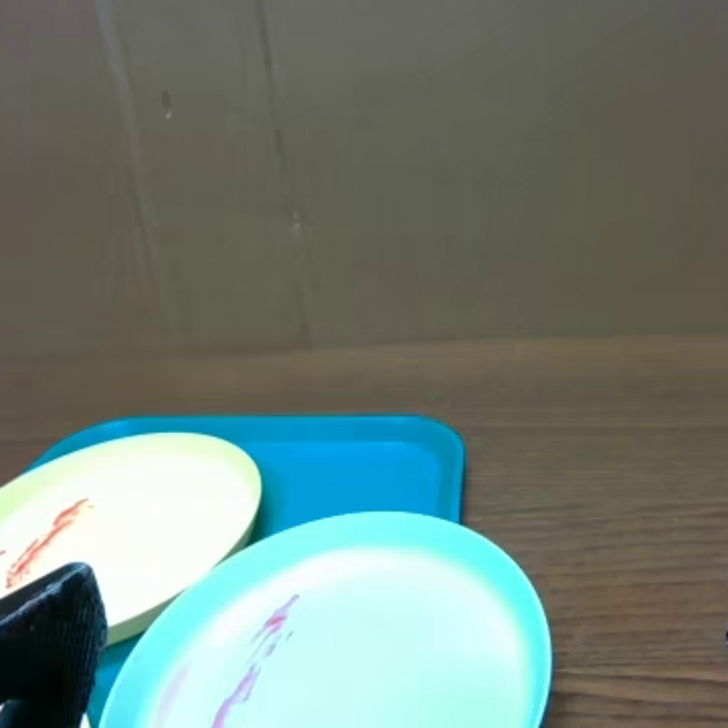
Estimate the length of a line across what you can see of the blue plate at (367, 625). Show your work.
Physical size: about 17.6 cm
Edges: (158, 620), (544, 620)
Size in the image = 544 - 158 = 386 px
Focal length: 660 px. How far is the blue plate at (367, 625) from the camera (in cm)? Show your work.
Distance = focal length * physical size / size in the image = 660 * 17.6 / 386 = 30.1 cm
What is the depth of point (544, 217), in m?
0.571
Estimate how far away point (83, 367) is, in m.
0.647
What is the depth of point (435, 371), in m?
0.568
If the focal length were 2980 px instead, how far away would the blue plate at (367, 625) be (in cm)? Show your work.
Distance = focal length * physical size / size in the image = 2980 * 17.6 / 386 = 135.9 cm
